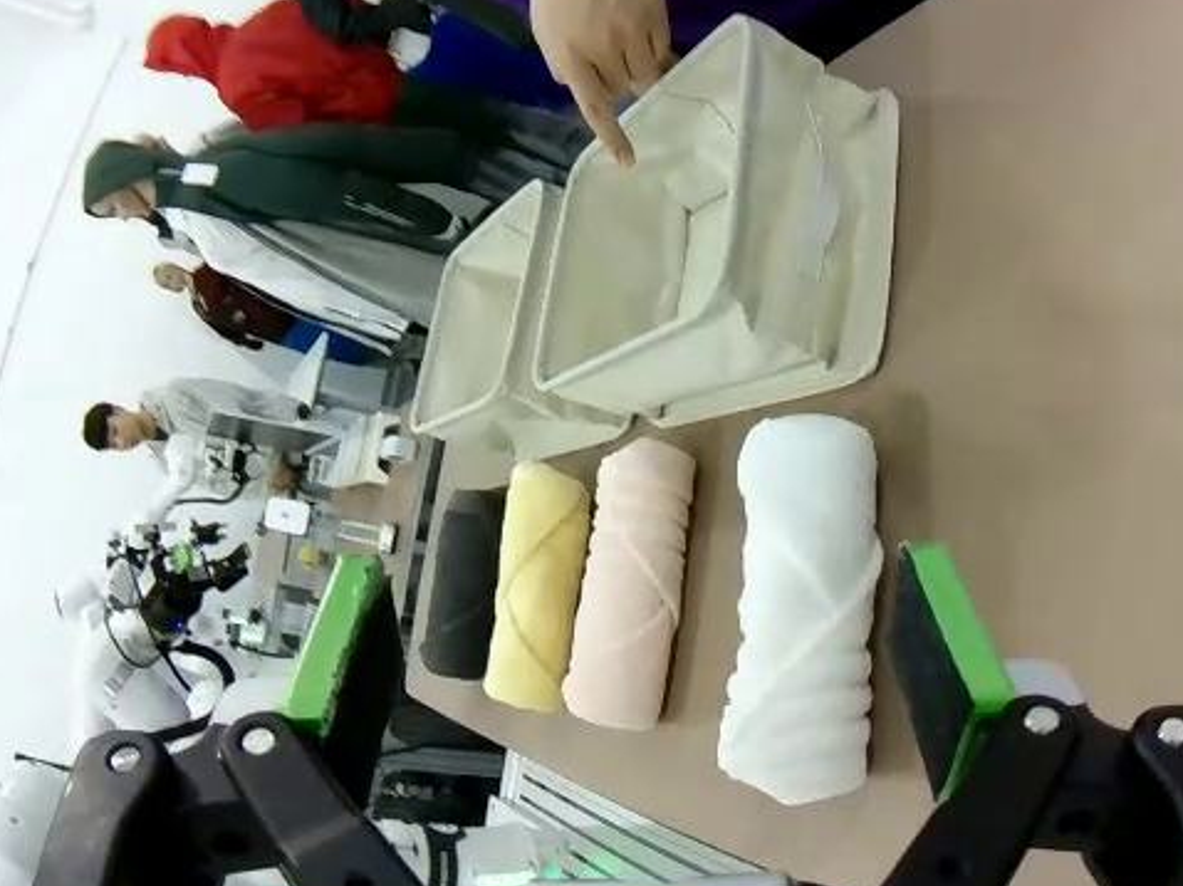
which way does the white towel near column 793, row 731 need to move to get to the yellow towel near column 545, row 506? left or right? Answer in JSON.
Answer: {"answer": "left"}
Imagine sliding the pale peach towel near column 627, row 617 to where the yellow towel near column 545, row 506 is: how far left/right, up/down and forward/back does it go, by the camera's axes? (in millimeters) Count right and up and forward as positive. Answer in JSON.
Answer: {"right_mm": -79, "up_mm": 51, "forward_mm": 167}
Vertically in the image, from the white towel near column 793, row 731 to the yellow towel near column 545, row 506: up or down? Answer in JSON.
Answer: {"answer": "up"}
Fingers open to 200 mm. Is the pale peach towel near column 627, row 617 too wide for them? Answer in JSON.
Answer: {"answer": false}
Is the white towel near column 793, row 731 skinnier than 100 mm? Answer in JSON.
Answer: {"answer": true}
Compared with the yellow towel near column 545, row 506, is the white towel near column 793, row 731 farther from the camera or closer to it? Answer in JSON.
Answer: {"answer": "closer"}
